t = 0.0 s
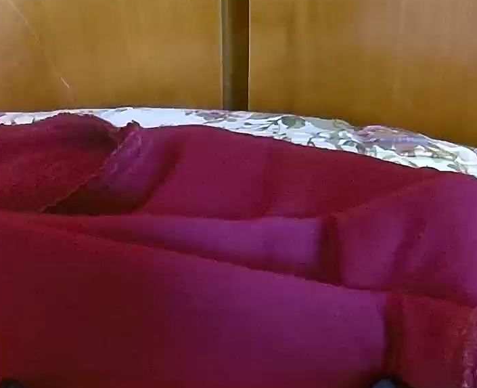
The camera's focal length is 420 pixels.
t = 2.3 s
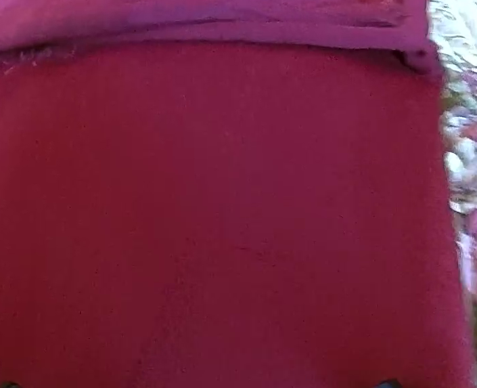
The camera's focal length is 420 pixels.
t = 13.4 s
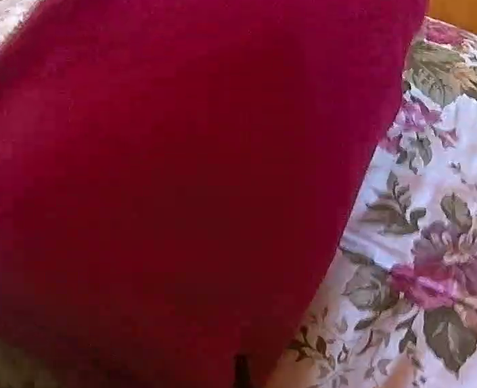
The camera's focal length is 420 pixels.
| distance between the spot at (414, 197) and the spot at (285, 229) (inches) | 3.6 |
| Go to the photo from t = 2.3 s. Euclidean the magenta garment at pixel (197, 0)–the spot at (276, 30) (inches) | 2.2 |
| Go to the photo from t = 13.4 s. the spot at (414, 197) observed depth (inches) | 7.5 |
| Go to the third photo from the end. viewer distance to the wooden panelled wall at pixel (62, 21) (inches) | 11.3 |
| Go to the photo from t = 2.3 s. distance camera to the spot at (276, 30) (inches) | 9.5 |
